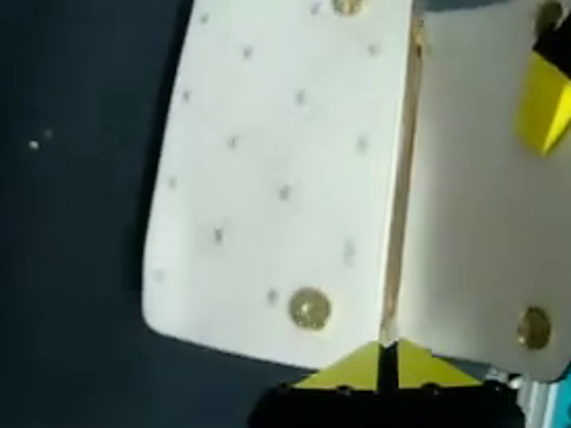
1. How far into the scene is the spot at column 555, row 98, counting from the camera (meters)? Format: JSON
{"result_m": 0.149}
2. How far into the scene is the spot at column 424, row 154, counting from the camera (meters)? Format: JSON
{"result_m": 0.226}
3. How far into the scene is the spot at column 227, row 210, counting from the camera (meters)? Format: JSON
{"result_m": 0.216}
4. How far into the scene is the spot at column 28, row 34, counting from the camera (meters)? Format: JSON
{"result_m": 0.200}
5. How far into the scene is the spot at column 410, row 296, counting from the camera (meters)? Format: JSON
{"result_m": 0.226}
